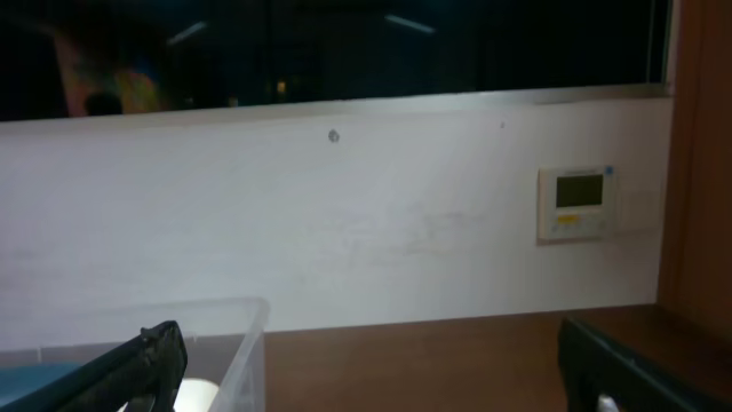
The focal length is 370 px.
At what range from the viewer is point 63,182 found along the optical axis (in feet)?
1.981

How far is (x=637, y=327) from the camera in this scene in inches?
23.32

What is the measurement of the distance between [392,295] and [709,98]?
0.571m

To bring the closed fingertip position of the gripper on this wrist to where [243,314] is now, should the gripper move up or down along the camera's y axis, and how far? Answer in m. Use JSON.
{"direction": "down", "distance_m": 0.101}

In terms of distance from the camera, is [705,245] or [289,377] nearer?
[289,377]

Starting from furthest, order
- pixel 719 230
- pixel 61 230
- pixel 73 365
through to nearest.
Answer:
pixel 61 230 > pixel 719 230 > pixel 73 365

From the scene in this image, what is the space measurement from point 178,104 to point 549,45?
0.610 meters

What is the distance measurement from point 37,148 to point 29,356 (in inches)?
13.05

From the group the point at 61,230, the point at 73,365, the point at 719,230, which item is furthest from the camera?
the point at 61,230

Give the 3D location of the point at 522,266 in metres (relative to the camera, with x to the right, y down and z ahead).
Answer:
(0.277, 0.107, 0.643)

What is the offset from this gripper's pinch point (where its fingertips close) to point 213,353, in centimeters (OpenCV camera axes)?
(-18.8, 15.2, 36.9)

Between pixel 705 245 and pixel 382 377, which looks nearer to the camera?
pixel 382 377

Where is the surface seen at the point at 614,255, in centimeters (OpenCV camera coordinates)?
(44.0, 9.0, 64.3)

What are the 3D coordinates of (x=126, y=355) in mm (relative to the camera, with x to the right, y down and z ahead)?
(-49, 31, 76)

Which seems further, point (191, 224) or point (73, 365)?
point (191, 224)

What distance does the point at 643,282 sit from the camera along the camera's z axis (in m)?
0.652

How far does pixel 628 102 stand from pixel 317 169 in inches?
20.45

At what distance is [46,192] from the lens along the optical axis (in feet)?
1.989

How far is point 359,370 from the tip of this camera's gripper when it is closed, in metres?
0.480

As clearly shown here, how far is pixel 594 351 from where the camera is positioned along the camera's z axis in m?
0.076

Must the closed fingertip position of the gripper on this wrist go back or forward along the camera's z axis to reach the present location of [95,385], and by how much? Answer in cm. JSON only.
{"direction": "back", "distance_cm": 2.7}

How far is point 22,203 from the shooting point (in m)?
0.608

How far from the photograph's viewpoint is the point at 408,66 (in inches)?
23.62

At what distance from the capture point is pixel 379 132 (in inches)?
23.68

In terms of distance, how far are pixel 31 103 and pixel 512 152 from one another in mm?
787

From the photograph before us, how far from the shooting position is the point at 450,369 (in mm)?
519

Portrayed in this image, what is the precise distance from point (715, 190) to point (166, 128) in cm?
85.0
